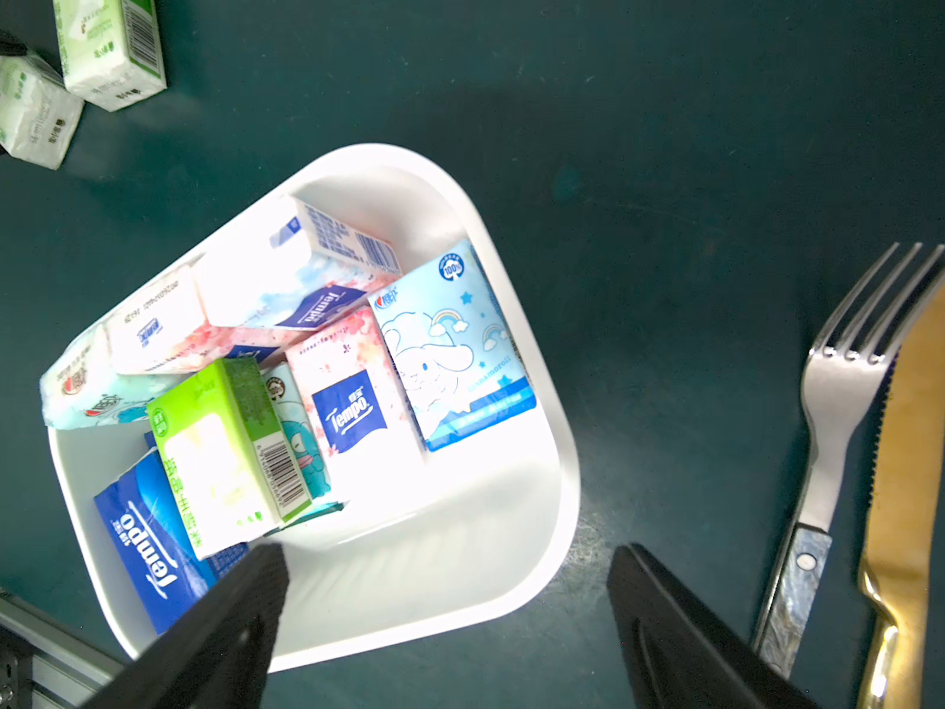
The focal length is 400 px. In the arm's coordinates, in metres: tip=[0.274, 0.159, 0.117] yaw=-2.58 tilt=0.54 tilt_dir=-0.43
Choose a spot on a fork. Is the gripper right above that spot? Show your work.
Fork: pixel (846, 365)
Spot straight below the gripper: (510, 454)
Error right in the image ≈ 0.131 m
Error up in the image ≈ 0.045 m
Image right, in the arm's axes = (cos(yaw), sin(yaw)) = (cos(-2.58), sin(-2.58)) = (-0.846, -0.533)
Image up, in the arm's axes = (-sin(yaw), cos(yaw)) = (0.533, -0.846)
Move = error right · image right + error up · image up = 0.131 · (-0.846, -0.533) + 0.045 · (0.533, -0.846) = (-0.087, -0.108) m
Target = tip + move = (0.274, 0.159) + (-0.087, -0.108) = (0.187, 0.051) m
Distance to move = √((-0.087)² + (-0.108)²) = 0.139 m
Lined up (within 0.02 m)? 0.139 ≥ 0.02, so no
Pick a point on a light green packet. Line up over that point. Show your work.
Light green packet: pixel (105, 31)
Spot straight below the gripper: (510, 454)
Error right in the image ≈ -0.228 m
Error up in the image ≈ 0.216 m
Image right, in the arm's axes = (cos(yaw), sin(yaw)) = (cos(-2.58), sin(-2.58)) = (-0.846, -0.533)
Image up, in the arm's axes = (-sin(yaw), cos(yaw)) = (0.533, -0.846)
Move = error right · image right + error up · image up = -0.228 · (-0.846, -0.533) + 0.216 · (0.533, -0.846) = (0.308, -0.061) m
Target = tip + move = (0.274, 0.159) + (0.308, -0.061) = (0.582, 0.098) m
Distance to move = √(0.308² + (-0.061)²) = 0.314 m
Lined up before moving (within 0.02 m)? 0.314 ≥ 0.02, so no
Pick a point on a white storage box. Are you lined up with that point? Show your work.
White storage box: pixel (404, 567)
Spot straight below the gripper: (510, 454)
Error right in the image ≈ -0.047 m
Error up in the image ≈ -0.050 m
Image right, in the arm's axes = (cos(yaw), sin(yaw)) = (cos(-2.58), sin(-2.58)) = (-0.846, -0.533)
Image up, in the arm's axes = (-sin(yaw), cos(yaw)) = (0.533, -0.846)
Move = error right · image right + error up · image up = -0.047 · (-0.846, -0.533) + (-0.050) · (0.533, -0.846) = (0.013, 0.067) m
Target = tip + move = (0.274, 0.159) + (0.013, 0.067) = (0.287, 0.226) m
Distance to move = √(0.013² + 0.067²) = 0.068 m
Lined up (within 0.02 m)? 0.068 ≥ 0.02, so no
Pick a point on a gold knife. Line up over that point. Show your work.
Gold knife: pixel (900, 572)
Spot straight below the gripper: (510, 454)
Error right in the image ≈ 0.151 m
Error up in the image ≈ -0.030 m
Image right, in the arm's axes = (cos(yaw), sin(yaw)) = (cos(-2.58), sin(-2.58)) = (-0.846, -0.533)
Image up, in the arm's axes = (-sin(yaw), cos(yaw)) = (0.533, -0.846)
Move = error right · image right + error up · image up = 0.151 · (-0.846, -0.533) + (-0.030) · (0.533, -0.846) = (-0.144, -0.055) m
Target = tip + move = (0.274, 0.159) + (-0.144, -0.055) = (0.130, 0.104) m
Distance to move = √((-0.144)² + (-0.055)²) = 0.154 m
Lined up before moving (within 0.02 m)? 0.154 ≥ 0.02, so no
